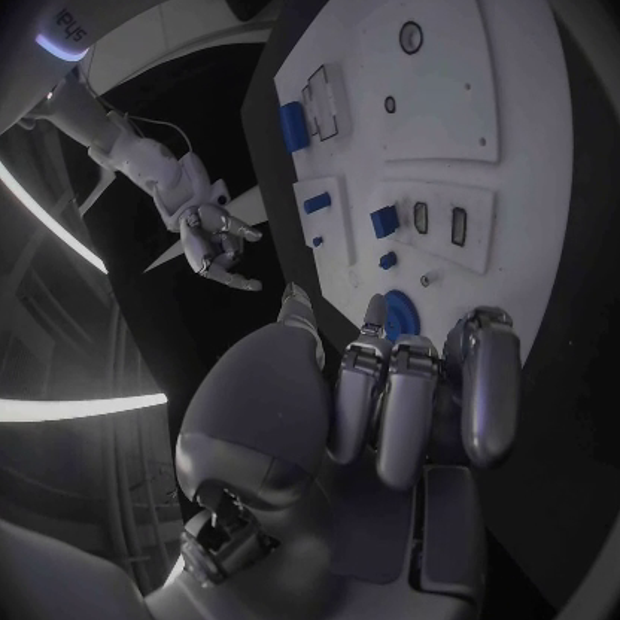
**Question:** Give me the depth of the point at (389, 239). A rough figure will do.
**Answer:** 21 cm

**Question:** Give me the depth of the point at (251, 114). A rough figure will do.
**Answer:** 45 cm

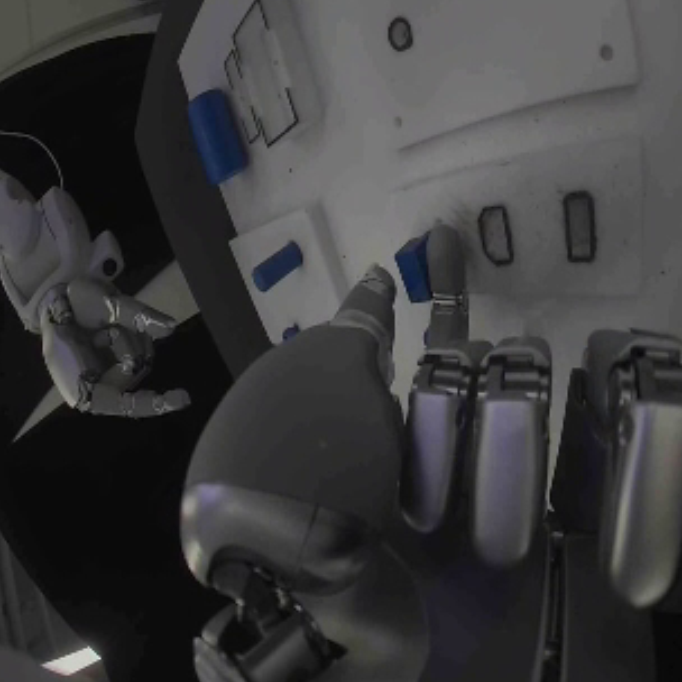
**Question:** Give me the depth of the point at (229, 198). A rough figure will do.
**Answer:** 29 cm

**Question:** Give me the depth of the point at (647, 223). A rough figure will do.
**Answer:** 8 cm

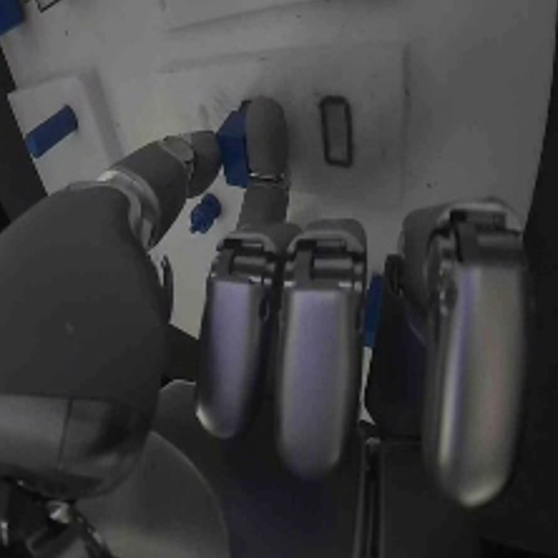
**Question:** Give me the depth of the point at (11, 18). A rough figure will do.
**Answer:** 16 cm

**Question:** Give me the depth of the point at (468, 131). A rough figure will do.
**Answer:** 11 cm

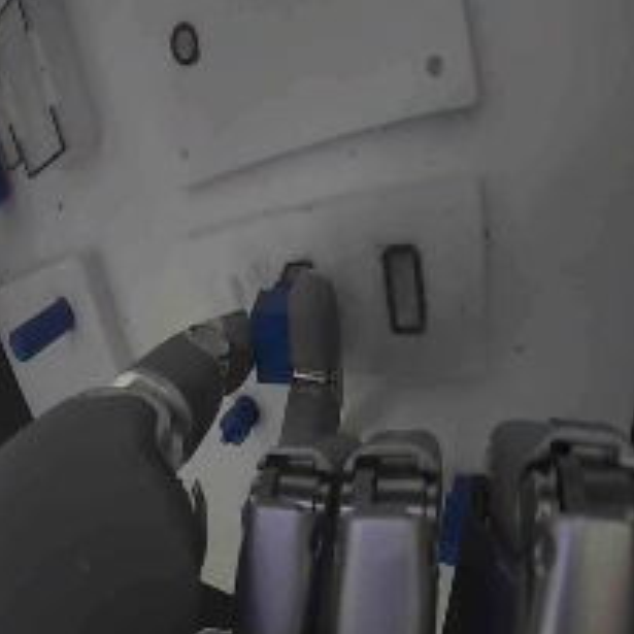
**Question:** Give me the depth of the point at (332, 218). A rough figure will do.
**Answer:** 14 cm

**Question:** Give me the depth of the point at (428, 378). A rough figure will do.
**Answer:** 14 cm

